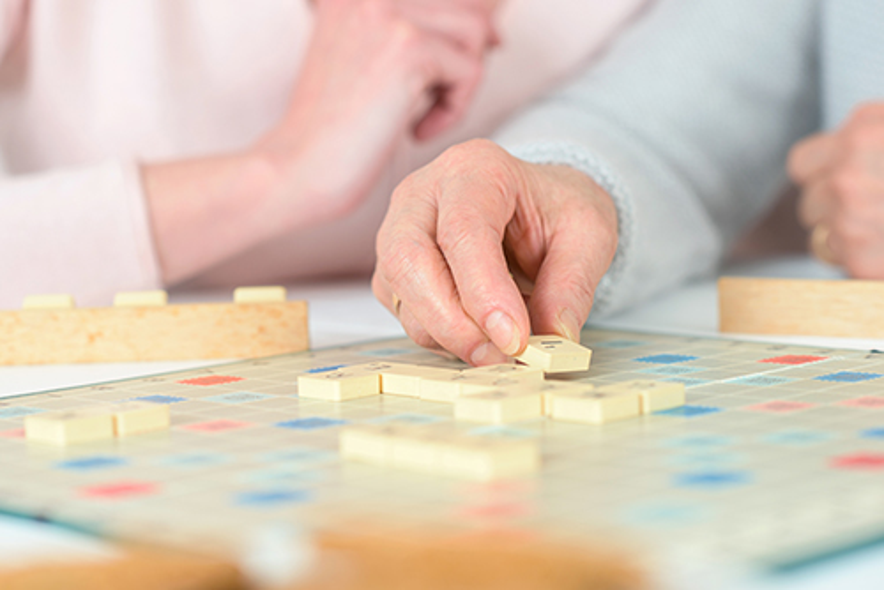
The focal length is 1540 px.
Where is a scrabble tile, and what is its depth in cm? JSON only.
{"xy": [594, 405], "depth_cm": 35.3}
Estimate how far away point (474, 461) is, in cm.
31.1
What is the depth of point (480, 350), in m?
0.423
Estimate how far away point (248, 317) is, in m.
0.477
